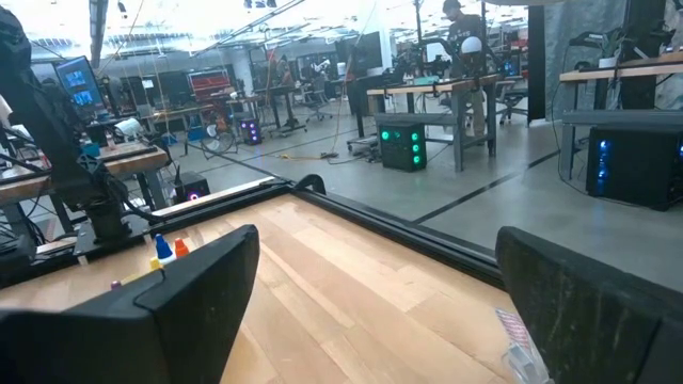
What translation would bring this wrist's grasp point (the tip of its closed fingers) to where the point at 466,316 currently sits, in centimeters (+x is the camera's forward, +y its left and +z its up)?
(22.9, -11.2, -10.2)

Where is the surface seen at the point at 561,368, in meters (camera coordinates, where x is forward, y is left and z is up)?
(0.079, -0.051, -0.040)

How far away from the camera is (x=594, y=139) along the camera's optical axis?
235.5 cm

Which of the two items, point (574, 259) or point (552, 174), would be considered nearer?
point (574, 259)

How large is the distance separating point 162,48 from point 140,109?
30.89 inches

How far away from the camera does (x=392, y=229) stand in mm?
515

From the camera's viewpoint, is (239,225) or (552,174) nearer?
(239,225)

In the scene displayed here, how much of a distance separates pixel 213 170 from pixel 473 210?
287.7 cm

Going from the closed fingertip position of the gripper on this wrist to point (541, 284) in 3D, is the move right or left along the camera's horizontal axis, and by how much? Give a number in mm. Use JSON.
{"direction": "right", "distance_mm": 39}

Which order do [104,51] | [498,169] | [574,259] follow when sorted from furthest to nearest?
[104,51]
[498,169]
[574,259]

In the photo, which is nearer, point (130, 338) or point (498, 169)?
point (130, 338)

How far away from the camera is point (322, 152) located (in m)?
4.130

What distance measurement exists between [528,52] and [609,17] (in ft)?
2.405

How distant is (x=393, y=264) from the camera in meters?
0.452

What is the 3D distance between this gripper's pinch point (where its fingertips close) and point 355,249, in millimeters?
406

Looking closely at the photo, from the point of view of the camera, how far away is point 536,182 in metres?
2.646

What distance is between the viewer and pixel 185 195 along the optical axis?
108.24 inches

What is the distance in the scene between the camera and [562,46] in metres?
3.659

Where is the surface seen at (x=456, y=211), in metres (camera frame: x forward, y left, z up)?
(2.382, -0.787, -0.124)

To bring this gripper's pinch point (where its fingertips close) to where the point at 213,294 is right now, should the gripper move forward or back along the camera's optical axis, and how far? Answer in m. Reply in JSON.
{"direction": "back", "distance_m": 0.030}

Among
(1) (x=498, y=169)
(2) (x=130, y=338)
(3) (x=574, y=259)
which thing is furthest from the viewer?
(1) (x=498, y=169)

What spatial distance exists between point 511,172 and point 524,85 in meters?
2.076

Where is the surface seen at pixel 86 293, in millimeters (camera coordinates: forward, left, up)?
(508, 378, -149)

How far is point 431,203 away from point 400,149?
3.033 feet

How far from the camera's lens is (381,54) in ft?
14.755

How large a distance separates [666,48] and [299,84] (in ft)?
12.519

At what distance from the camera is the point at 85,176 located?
576 millimetres
